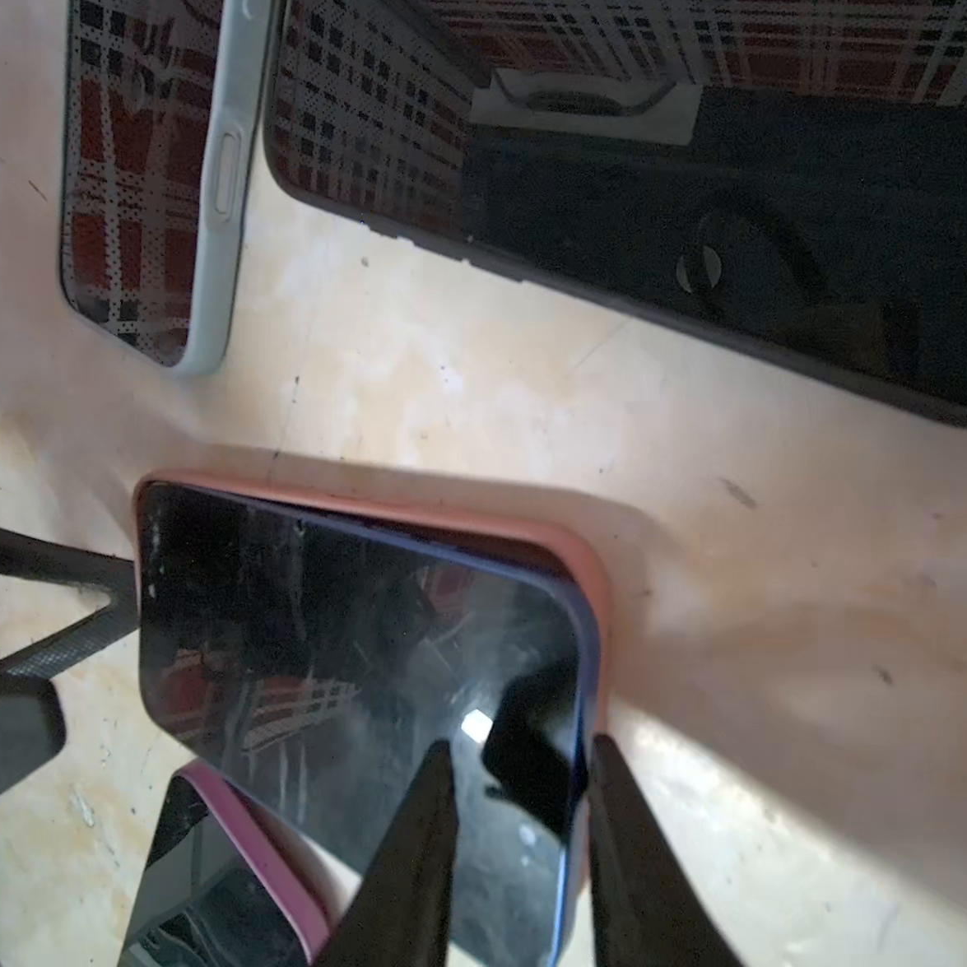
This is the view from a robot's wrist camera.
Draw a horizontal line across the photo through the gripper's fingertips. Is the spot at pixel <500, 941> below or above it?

Below.

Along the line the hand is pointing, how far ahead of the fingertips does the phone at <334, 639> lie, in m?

Roughly 0.032 metres.

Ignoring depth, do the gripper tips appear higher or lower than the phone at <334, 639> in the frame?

Lower.

